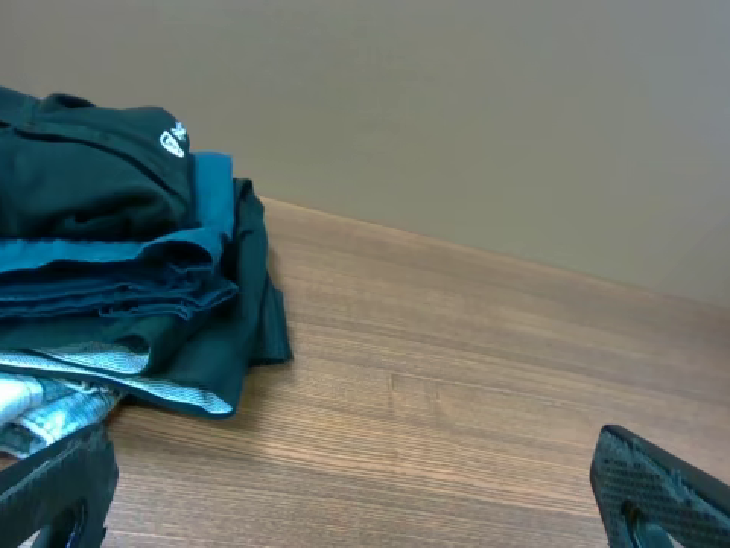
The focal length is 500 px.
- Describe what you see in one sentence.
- A pile of dark green, blue and light-coloured clothes or fabric sits at the left of a brown wood-grain surface in front of a plain wall, with dark gripper fingers showing at the bottom corners.
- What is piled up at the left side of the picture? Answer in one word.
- Clothes
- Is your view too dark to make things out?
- No, the lighting is a little dim, but things can still be made out.
- In terms of depth, which comes first from the camera: the spot at (633, 289) or the spot at (566, 501)?
- the spot at (566, 501)
